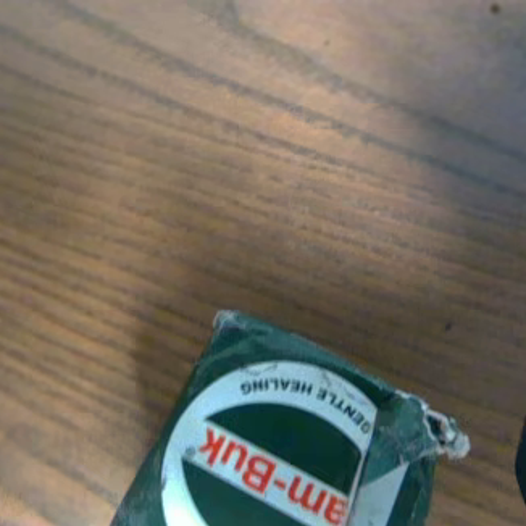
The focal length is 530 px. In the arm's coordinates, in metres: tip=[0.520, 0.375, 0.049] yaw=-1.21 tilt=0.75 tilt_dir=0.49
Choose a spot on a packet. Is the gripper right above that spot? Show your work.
Packet: at (279, 492)
Spot straight below the gripper: (245, 477)
Gap right in the image ≈ 0.008 m
Gap up in the image ≈ -0.004 m
Image right, in the arm's axes = (cos(yaw), sin(yaw)) = (cos(-1.21), sin(-1.21)) = (0.353, -0.936)
Image up, in the arm's axes = (-sin(yaw), cos(yaw)) = (0.936, 0.353)
Move = gap right × image right + gap up × image up = 0.008 × (0.353, -0.936) + (-0.004) × (0.936, 0.353) = (-0.001, -0.009) m
Goal = tip + move = (0.520, 0.375) + (-0.001, -0.009) = (0.519, 0.366) m
Length of the move = √((-0.001)² + (-0.009)²) = 0.009 m
Lined up (within 0.02 m)? 0.009 < 0.02, so yes
